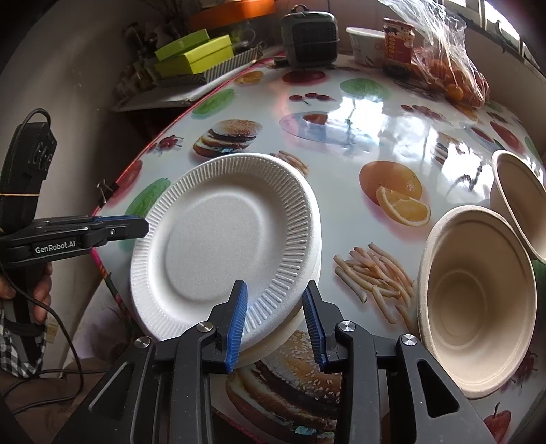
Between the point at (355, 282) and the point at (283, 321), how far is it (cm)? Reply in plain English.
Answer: About 6.4 centimeters apart.
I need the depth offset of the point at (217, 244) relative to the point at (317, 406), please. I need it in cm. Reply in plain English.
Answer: About 5.8 centimeters further away.
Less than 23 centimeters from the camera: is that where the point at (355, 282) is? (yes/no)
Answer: yes
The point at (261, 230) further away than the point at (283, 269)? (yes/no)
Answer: yes
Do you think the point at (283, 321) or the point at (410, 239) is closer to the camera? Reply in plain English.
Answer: It's the point at (283, 321).
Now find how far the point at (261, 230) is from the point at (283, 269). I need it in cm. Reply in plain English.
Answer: I get 3.8 centimeters.
